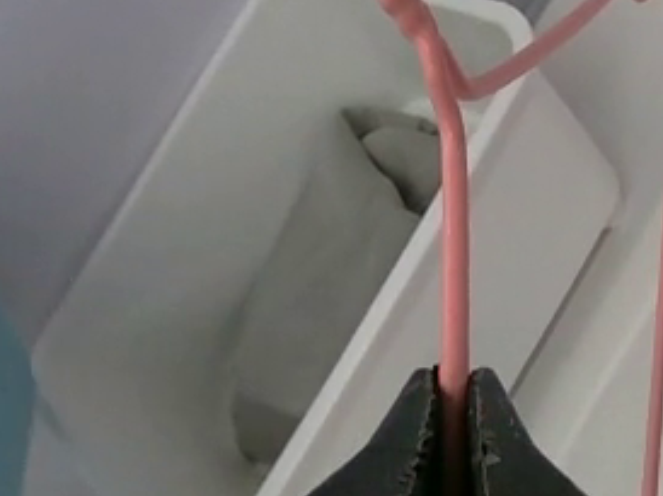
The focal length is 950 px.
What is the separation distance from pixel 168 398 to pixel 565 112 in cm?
36.0

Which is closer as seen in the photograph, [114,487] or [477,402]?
[477,402]

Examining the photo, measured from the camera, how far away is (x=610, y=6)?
0.67m

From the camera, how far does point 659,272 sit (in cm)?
54.4

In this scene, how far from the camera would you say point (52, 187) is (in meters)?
0.65

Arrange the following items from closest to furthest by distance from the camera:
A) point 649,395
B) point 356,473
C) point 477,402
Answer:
1. point 356,473
2. point 477,402
3. point 649,395

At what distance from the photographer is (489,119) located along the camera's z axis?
0.46 metres

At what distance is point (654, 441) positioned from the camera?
505mm

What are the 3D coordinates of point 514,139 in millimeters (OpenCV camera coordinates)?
(93, -56, 477)

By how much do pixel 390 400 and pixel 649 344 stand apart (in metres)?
0.16

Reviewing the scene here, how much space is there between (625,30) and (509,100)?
0.778 ft

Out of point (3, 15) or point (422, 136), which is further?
point (422, 136)

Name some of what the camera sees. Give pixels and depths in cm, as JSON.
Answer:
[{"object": "light grey trousers", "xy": [327, 262], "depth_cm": 64.8}, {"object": "bin", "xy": [163, 303], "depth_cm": 69.8}]

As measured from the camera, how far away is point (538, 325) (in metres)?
0.56

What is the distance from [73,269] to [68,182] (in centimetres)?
6.3

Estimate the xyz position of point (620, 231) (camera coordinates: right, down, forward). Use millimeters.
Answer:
(183, -11, 583)

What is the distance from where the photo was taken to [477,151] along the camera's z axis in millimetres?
458

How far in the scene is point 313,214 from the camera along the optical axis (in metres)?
0.69
